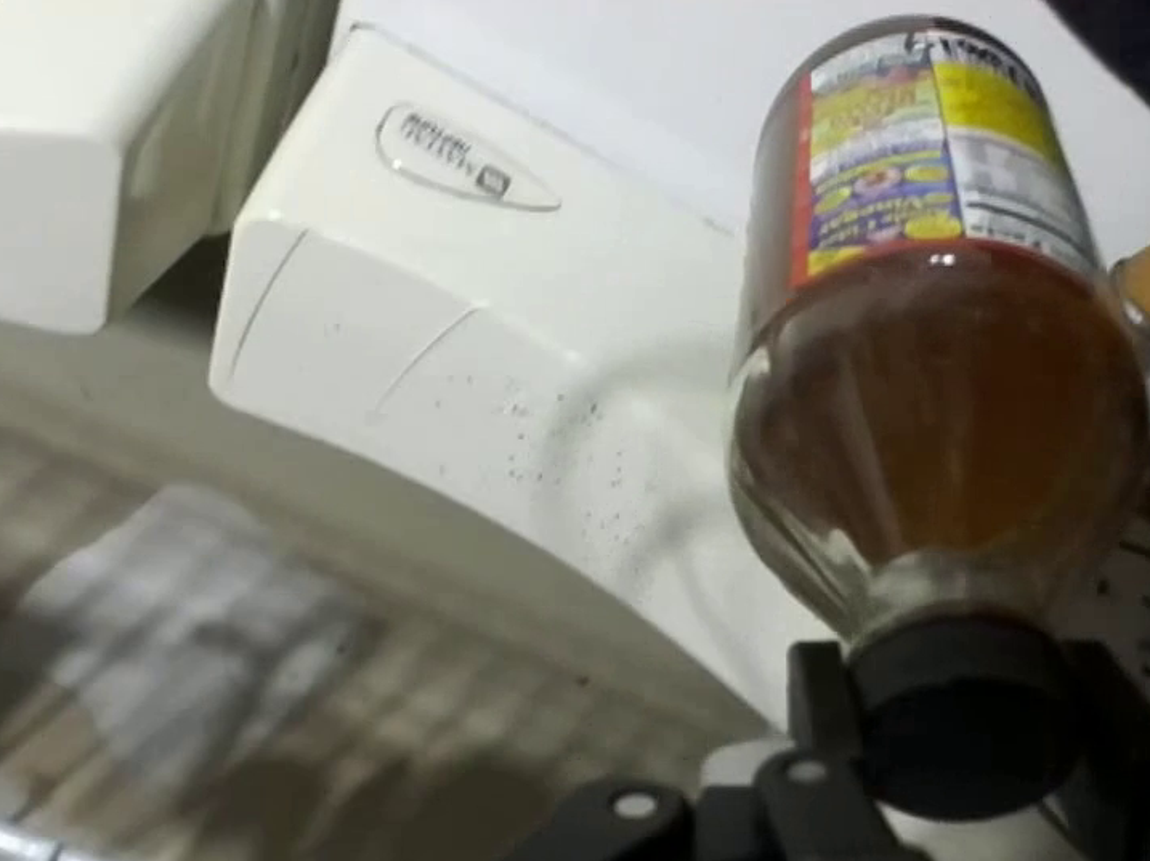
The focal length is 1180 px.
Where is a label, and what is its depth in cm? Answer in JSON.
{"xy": [931, 156], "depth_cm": 21.4}
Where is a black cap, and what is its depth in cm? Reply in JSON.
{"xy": [959, 677], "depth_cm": 15.1}
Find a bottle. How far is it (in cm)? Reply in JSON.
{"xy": [937, 444], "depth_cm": 18.5}
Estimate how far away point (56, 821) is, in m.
0.583
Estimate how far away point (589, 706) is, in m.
0.736
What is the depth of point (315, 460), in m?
0.743
